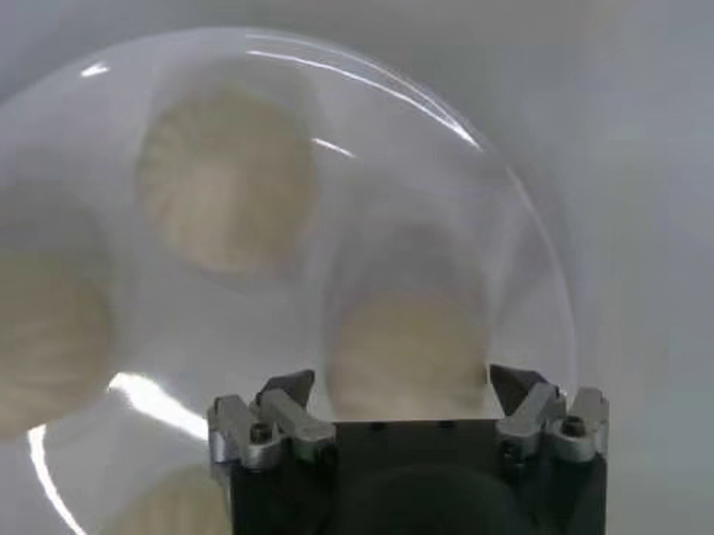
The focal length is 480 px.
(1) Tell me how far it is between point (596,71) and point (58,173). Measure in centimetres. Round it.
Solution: Just about 28 centimetres.
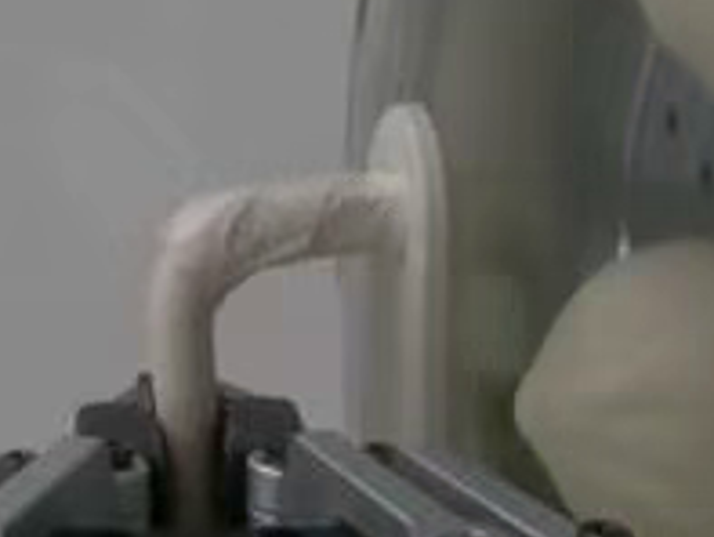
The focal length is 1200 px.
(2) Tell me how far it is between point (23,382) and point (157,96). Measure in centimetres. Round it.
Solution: Just about 13 centimetres.
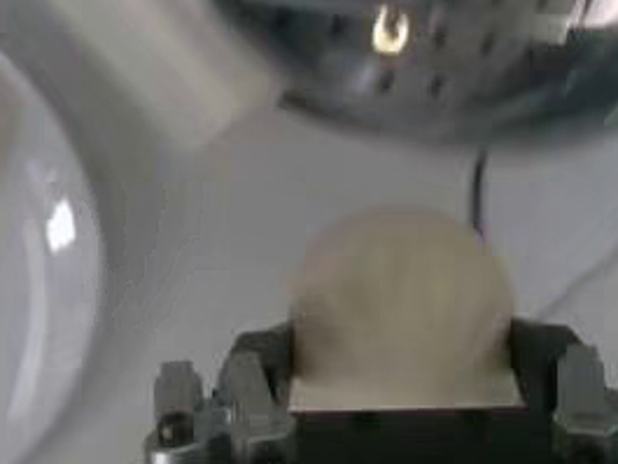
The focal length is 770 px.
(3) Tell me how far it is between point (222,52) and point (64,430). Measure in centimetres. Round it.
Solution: Just about 31 centimetres.
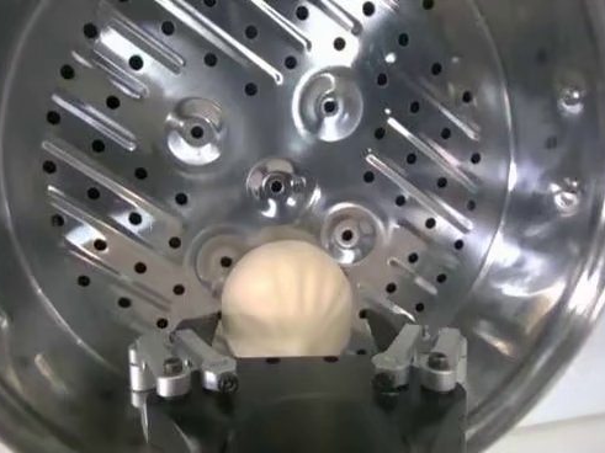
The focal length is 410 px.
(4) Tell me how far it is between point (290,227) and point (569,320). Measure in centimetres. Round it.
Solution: Just about 14 centimetres.
